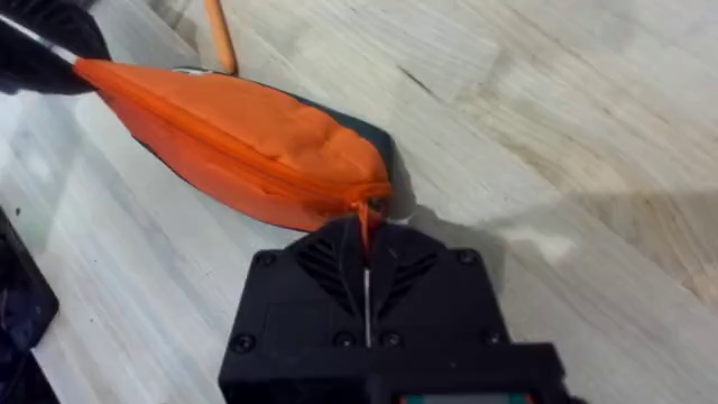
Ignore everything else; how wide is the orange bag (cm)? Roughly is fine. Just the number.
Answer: 7
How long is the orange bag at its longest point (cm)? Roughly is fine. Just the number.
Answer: 19
